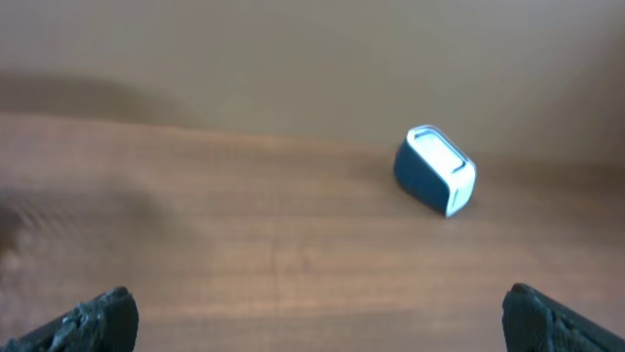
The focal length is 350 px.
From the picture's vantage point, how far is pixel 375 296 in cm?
36.6

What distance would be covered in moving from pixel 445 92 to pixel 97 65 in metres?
0.592

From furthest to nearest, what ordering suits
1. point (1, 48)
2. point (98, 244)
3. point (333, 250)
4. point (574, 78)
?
1. point (574, 78)
2. point (1, 48)
3. point (333, 250)
4. point (98, 244)

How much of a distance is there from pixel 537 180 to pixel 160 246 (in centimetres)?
70.1

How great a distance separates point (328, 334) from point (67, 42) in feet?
1.751

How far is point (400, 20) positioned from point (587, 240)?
46.2 cm

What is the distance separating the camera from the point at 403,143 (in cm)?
53.7

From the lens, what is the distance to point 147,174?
47.7cm

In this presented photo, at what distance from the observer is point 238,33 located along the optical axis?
0.545 meters

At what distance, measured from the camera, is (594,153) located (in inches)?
32.93

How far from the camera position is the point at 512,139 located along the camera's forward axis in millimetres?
765

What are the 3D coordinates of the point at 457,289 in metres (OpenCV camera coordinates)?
(0.165, 0.129, 0.395)

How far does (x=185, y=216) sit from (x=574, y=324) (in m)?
0.406

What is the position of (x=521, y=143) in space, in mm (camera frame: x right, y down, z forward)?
(469, -72, 778)

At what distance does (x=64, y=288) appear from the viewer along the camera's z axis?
0.308m

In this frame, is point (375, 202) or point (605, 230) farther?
point (605, 230)

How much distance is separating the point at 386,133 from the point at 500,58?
249mm

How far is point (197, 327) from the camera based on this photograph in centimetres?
29.9

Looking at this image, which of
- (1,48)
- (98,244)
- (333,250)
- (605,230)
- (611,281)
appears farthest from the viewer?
(605,230)

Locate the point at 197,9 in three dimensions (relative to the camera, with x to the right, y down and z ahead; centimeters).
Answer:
(-16.8, -24.3, 51.8)

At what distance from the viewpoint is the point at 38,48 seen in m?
0.511

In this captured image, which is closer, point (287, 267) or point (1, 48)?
point (287, 267)
